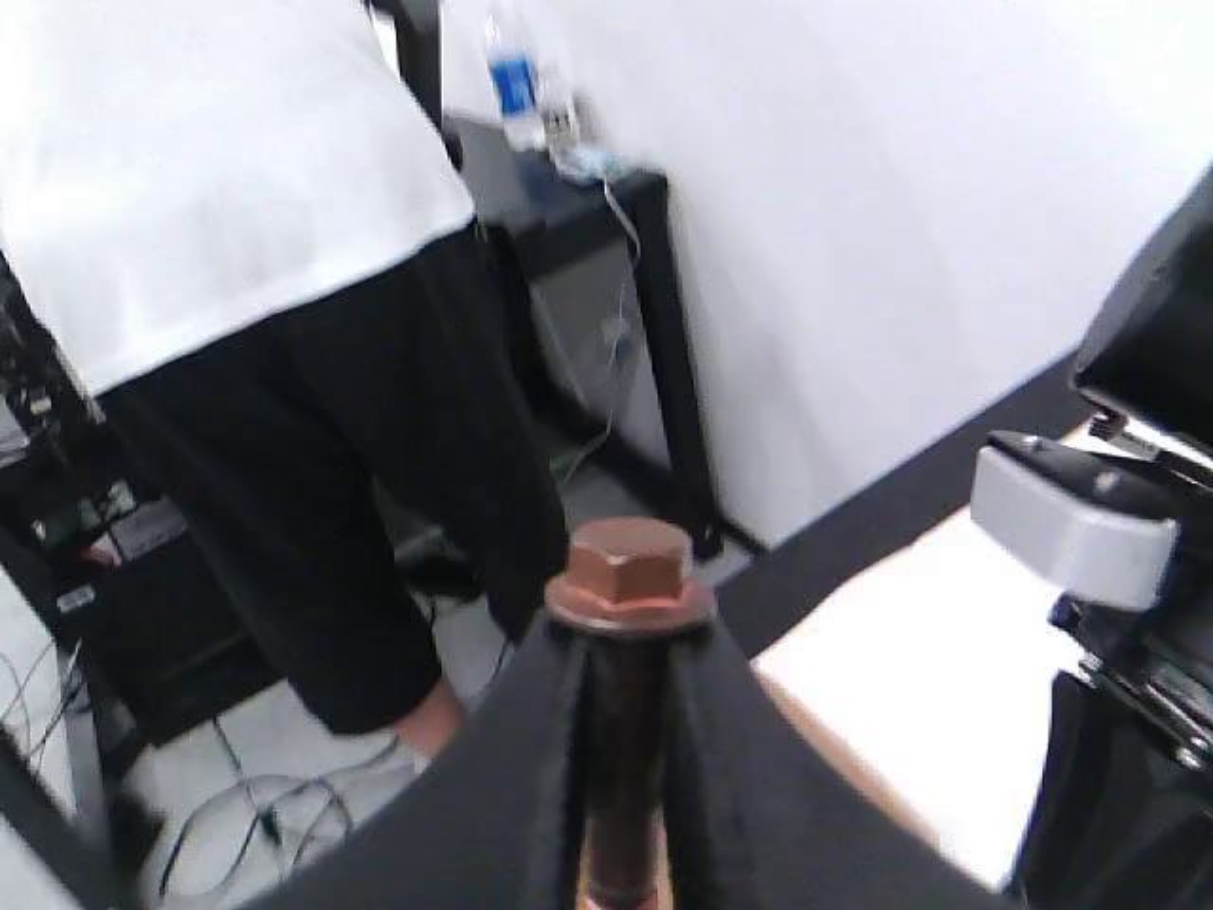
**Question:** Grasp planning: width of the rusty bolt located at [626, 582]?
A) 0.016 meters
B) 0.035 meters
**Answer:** A

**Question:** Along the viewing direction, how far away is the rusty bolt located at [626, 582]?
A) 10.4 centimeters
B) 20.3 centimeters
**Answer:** A

